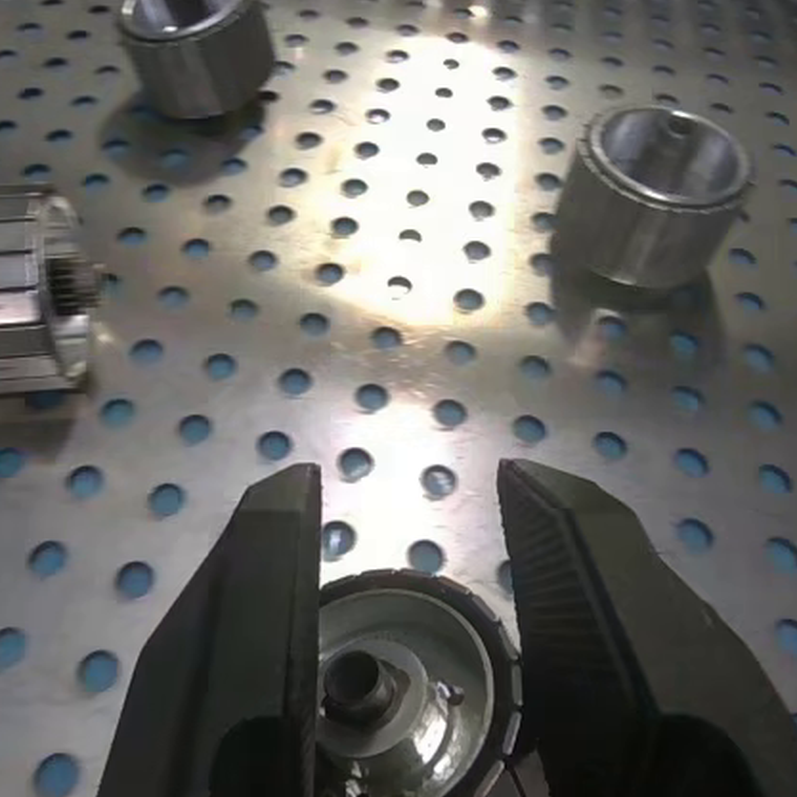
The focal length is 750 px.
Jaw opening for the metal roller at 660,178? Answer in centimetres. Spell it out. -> four centimetres
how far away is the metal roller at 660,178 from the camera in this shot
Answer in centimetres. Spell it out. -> seventeen centimetres
